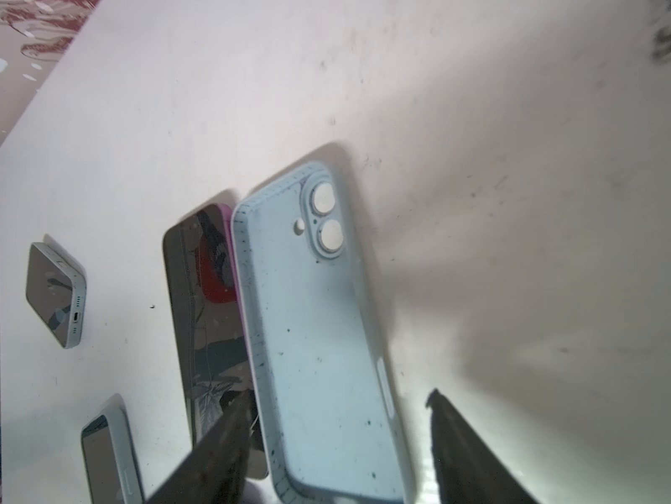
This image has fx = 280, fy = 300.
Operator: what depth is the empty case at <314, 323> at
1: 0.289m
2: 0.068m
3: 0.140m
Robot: 3: 0.140m
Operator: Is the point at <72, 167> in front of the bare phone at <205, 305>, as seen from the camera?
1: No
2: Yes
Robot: 1: No
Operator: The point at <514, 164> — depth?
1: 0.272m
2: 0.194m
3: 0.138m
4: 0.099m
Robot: 4: 0.099m
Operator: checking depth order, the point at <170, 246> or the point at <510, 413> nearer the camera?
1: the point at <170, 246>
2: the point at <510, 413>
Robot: 2: the point at <510, 413>
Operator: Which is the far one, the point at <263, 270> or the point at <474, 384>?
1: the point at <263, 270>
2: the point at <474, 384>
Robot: 1: the point at <263, 270>
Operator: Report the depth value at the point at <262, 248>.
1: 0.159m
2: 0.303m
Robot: 1: 0.159m
